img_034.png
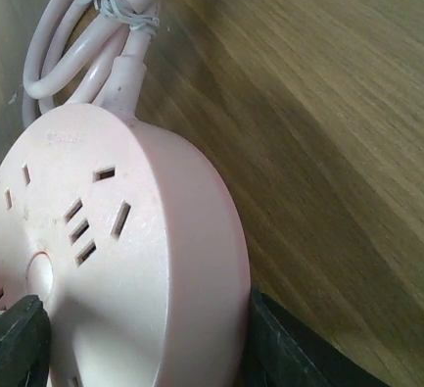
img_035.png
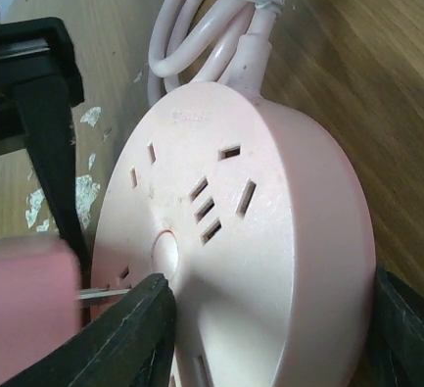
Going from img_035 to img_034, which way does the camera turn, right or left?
right
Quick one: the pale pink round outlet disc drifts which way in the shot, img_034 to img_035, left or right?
right
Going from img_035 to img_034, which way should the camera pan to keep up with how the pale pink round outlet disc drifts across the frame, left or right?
left
